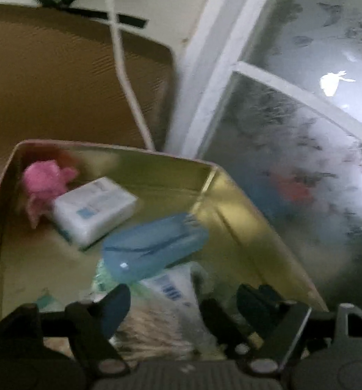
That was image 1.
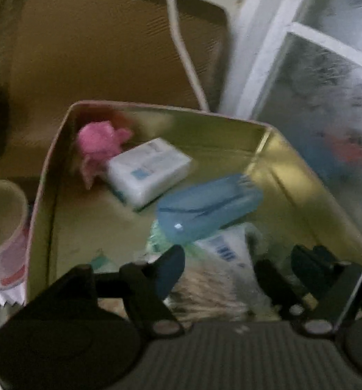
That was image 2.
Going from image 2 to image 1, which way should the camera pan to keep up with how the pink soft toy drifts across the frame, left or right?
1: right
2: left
2

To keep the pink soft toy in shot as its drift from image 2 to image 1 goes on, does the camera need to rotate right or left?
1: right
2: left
2

